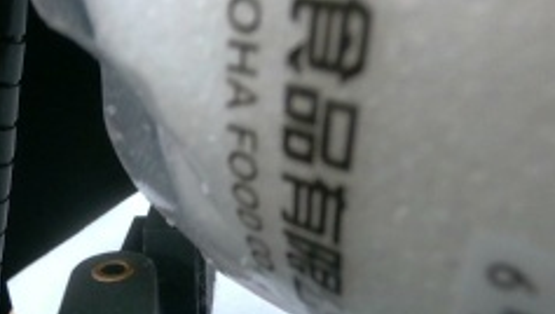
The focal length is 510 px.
The photo places pixel (258, 305) at a depth of 27.5 cm.
From the camera's viewpoint, the farther of pixel (251, 312) and pixel (90, 249) is pixel (90, 249).
The depth of pixel (69, 223) is 38.7 cm.
